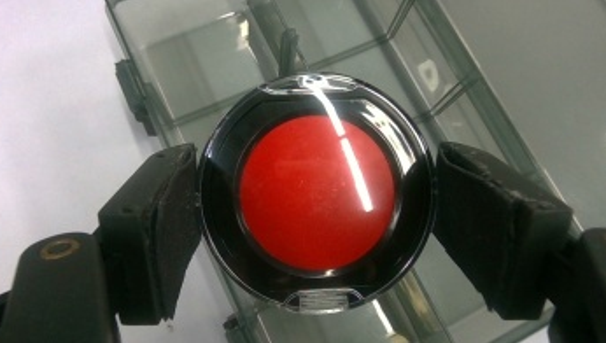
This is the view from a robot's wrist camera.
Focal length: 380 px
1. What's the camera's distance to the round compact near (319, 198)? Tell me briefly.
The round compact near (319, 198) sits about 0.084 metres away.
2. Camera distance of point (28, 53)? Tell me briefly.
The depth is 0.188 metres.
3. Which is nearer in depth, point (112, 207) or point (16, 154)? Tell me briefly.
Point (112, 207) is the nearer one.
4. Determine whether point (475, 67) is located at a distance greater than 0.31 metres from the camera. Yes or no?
No
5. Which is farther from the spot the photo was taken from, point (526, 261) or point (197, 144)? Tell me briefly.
Point (197, 144), it's more distant.
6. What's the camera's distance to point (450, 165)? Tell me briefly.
It's roughly 0.089 metres from the lens.
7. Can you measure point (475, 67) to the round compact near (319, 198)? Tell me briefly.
Estimated: 0.122 metres.
